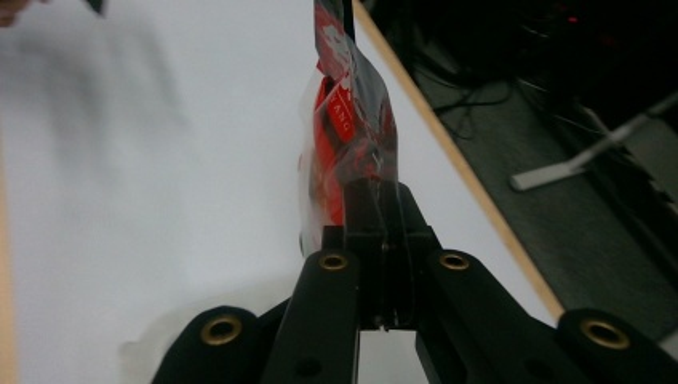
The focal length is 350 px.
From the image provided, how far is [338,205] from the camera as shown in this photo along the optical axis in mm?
121

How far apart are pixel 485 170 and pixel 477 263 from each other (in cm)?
150.6

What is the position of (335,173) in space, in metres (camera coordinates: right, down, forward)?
(-0.001, -0.007, 0.127)

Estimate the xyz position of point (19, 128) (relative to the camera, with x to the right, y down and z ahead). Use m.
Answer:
(-0.326, -0.064, 0.353)

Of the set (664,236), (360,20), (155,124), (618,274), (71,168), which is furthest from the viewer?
(664,236)

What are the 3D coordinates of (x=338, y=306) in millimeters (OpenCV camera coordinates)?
(0, 20, 61)

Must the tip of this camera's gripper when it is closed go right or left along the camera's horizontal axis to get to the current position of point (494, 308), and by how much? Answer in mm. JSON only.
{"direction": "right", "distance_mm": 18}

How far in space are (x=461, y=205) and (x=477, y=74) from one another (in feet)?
4.83

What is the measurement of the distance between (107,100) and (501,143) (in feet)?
5.07

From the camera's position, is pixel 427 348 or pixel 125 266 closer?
pixel 427 348

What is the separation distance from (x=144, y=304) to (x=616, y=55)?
1.68m

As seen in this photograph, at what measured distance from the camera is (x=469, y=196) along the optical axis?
1.582 feet

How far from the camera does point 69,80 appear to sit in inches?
15.59

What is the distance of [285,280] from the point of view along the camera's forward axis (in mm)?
353

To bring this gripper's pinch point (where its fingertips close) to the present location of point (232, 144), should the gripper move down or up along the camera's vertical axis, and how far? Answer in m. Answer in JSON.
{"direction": "up", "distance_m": 0.062}

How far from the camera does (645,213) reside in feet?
5.20

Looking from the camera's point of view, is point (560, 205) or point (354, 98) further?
point (560, 205)

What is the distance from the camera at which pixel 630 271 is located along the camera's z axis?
1414 mm

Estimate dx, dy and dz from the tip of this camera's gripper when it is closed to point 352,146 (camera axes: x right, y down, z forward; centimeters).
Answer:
(-0.4, -2.2, 0.7)

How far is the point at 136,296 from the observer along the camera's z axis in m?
0.31

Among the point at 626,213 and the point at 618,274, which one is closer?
the point at 618,274

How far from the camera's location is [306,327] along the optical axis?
0.186 feet

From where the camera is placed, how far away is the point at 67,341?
279 millimetres

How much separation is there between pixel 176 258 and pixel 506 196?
1374 millimetres

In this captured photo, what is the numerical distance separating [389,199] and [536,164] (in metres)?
1.71

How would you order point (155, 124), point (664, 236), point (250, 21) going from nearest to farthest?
point (155, 124) < point (250, 21) < point (664, 236)

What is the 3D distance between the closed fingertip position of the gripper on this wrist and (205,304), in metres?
0.27
